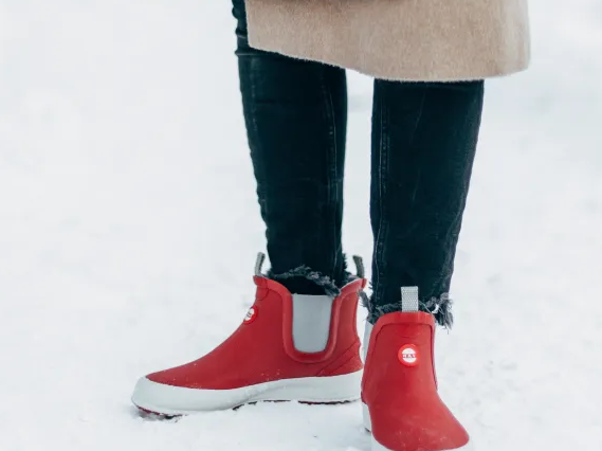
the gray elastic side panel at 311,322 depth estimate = 189 centimetres
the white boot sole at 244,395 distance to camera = 189 centimetres
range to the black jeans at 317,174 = 185 centimetres
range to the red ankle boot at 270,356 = 190 centimetres
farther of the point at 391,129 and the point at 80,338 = The point at 80,338
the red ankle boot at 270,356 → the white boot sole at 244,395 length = 5 centimetres
